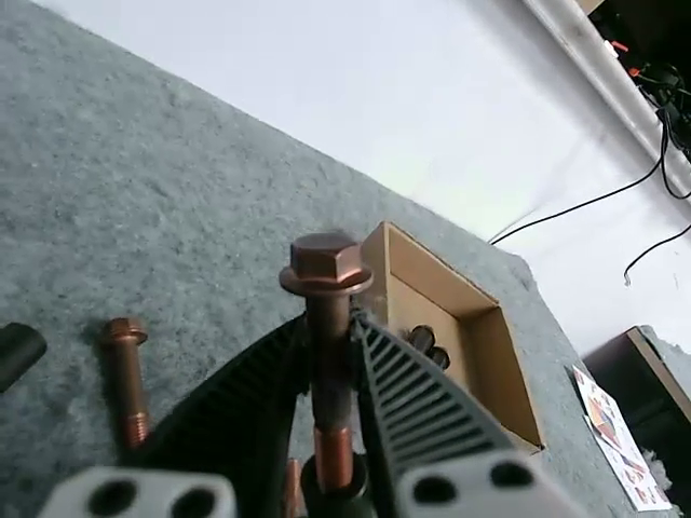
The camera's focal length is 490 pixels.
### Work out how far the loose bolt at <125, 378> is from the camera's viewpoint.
Roughly 199 mm.

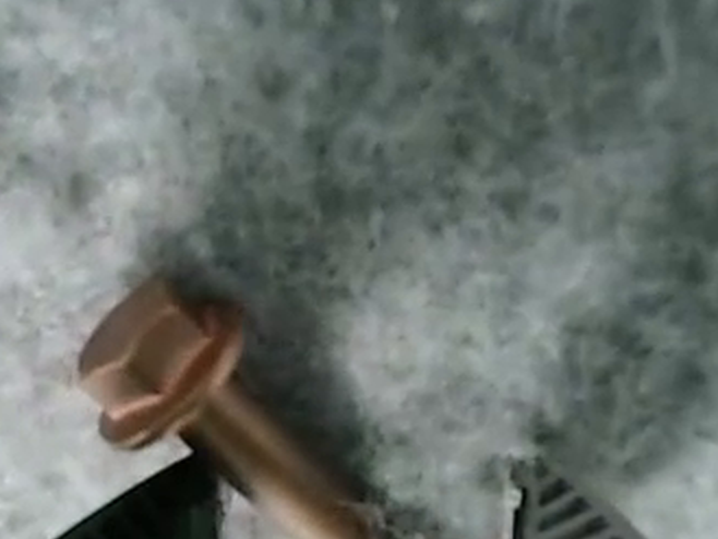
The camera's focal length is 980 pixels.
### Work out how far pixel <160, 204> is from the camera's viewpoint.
Roughly 115 mm.

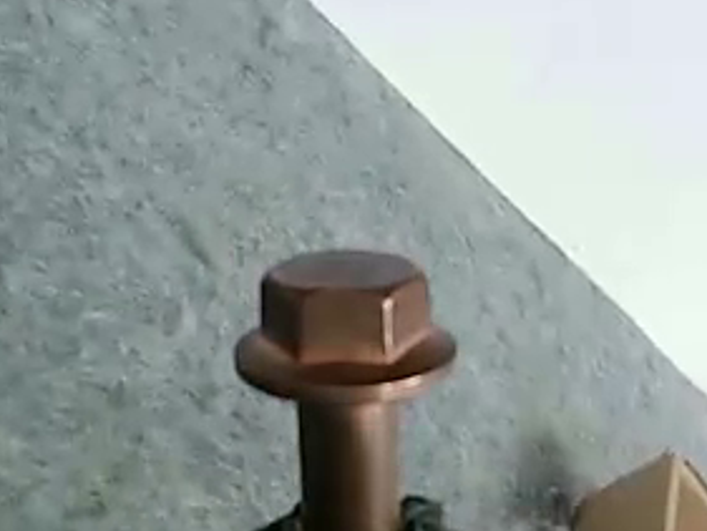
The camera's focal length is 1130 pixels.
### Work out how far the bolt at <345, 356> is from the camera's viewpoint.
Roughly 99 mm.

